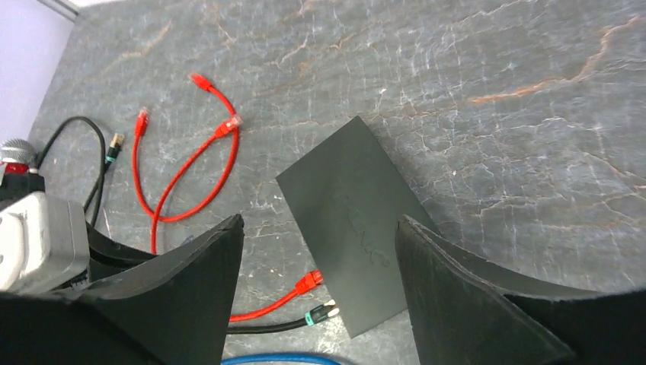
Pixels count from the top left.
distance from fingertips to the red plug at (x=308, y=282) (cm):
15.5
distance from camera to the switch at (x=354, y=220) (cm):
27.2
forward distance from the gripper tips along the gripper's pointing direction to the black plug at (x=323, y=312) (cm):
0.8
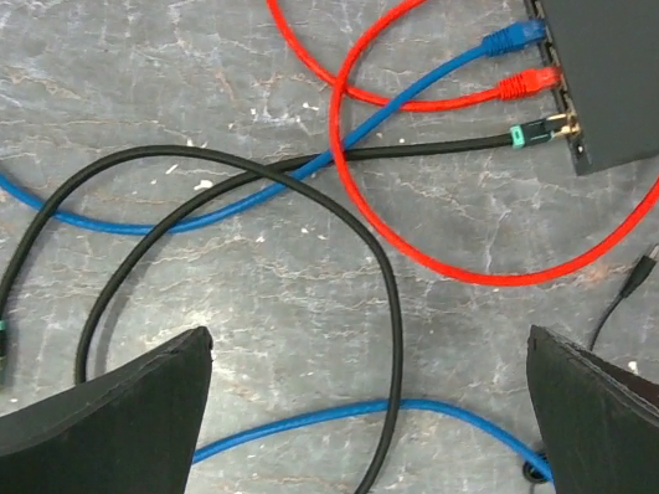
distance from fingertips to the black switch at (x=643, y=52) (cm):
24.9
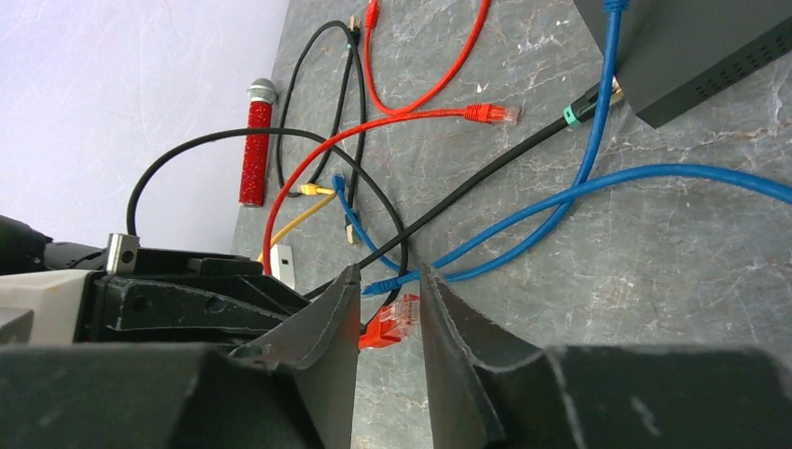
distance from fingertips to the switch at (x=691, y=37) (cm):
17.6
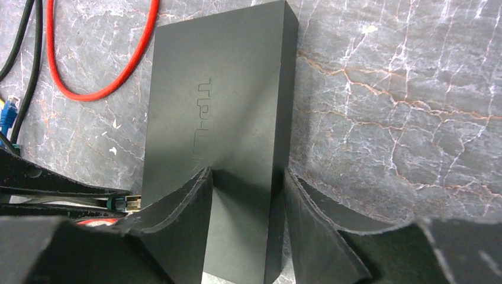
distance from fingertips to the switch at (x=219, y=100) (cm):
4.5
